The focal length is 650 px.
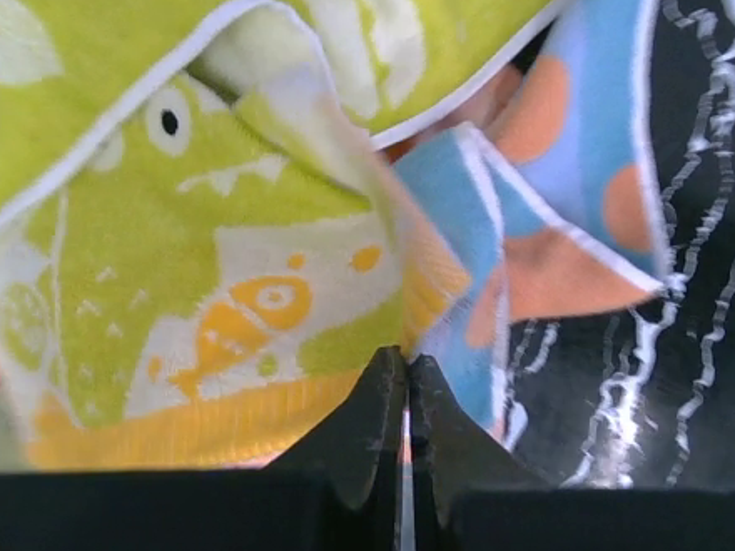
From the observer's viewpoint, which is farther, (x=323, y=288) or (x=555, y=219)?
(x=555, y=219)

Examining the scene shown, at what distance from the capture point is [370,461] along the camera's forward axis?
0.08 metres

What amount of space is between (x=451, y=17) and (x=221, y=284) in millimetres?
158

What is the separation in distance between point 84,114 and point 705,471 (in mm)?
338

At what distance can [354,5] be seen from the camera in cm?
28.7

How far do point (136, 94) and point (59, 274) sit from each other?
0.260ft

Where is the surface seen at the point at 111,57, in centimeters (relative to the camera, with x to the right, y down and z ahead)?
(-9.0, -7.7, 23.6)

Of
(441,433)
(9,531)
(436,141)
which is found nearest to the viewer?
(9,531)

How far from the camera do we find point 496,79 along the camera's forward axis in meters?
0.30

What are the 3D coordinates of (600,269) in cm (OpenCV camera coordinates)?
(10.3, -0.3, 28.1)

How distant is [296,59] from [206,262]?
86mm

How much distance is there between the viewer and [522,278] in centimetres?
28.2

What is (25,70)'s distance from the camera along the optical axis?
24.5cm

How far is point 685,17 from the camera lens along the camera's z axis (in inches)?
12.01

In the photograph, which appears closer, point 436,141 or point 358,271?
point 358,271

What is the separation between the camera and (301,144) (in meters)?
0.25

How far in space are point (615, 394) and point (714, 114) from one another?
0.490 ft

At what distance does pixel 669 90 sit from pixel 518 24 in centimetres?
8.3

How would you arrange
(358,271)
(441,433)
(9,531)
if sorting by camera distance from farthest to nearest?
(358,271) → (441,433) → (9,531)

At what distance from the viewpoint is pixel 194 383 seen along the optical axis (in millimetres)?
250

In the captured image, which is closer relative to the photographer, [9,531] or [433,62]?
[9,531]

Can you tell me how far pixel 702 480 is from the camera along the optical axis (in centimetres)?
33.1

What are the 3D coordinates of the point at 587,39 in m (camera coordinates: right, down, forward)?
(0.096, -0.104, 0.279)
